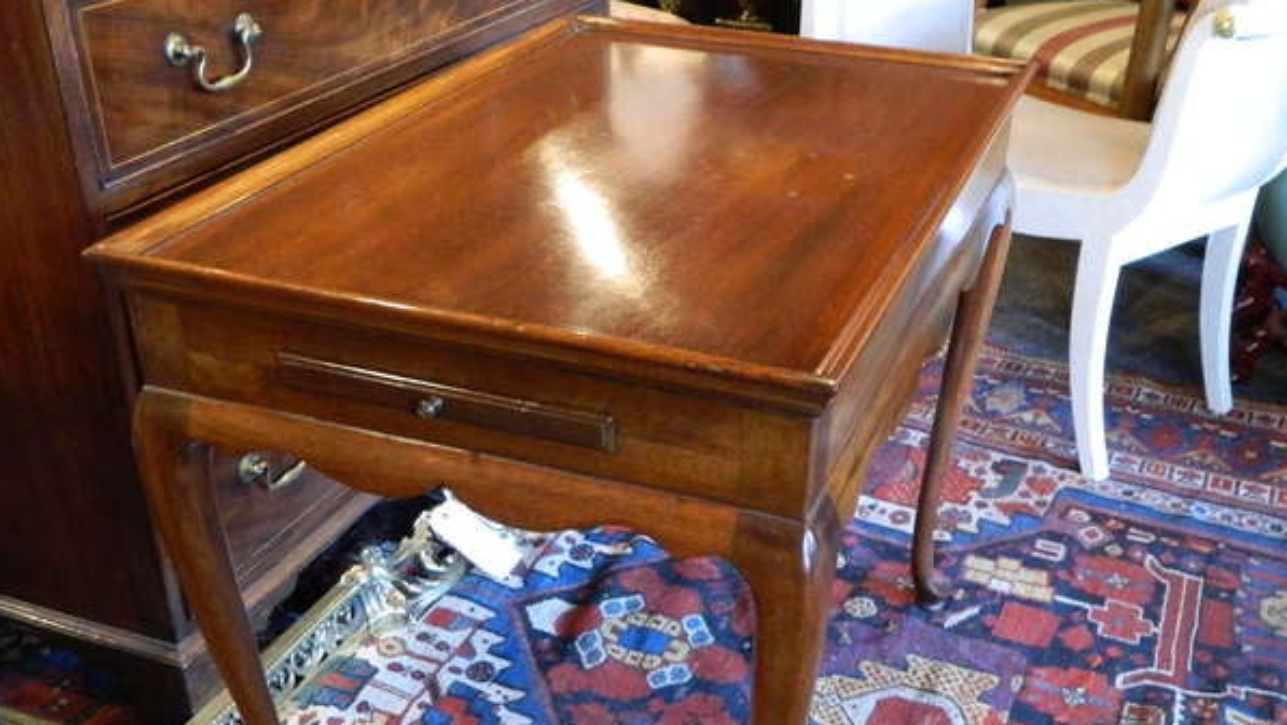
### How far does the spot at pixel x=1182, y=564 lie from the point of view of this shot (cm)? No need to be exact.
About 253 cm

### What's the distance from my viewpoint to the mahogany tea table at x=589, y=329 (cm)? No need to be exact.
About 147 cm

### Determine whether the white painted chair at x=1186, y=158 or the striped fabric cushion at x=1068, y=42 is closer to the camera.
The white painted chair

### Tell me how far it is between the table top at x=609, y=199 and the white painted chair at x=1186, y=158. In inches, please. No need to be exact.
About 43 in

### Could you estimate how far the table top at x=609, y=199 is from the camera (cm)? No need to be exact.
About 168 cm

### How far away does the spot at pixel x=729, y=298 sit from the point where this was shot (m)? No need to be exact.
About 1.52 m

